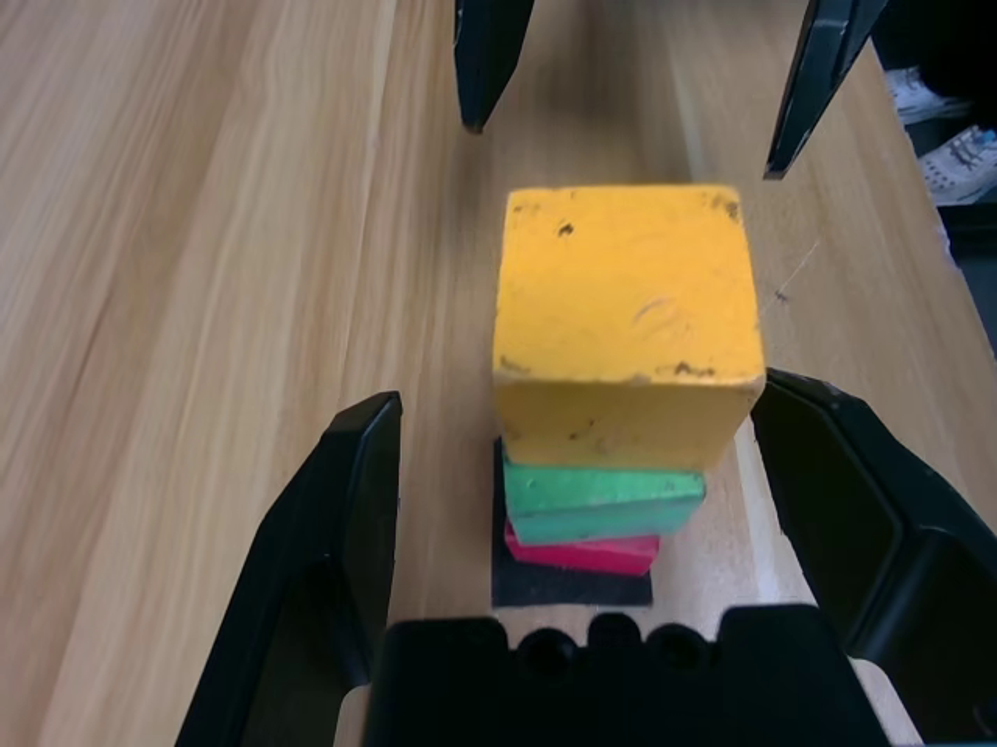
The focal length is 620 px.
Query: Quick check: width of the yellow block at column 628, row 364 in meters? Number only.
Result: 0.04
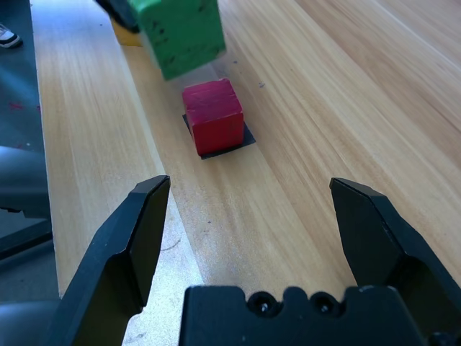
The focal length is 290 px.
Query: Quick check: width of the red block at column 213, row 107 in meters? Number only.
Result: 0.04
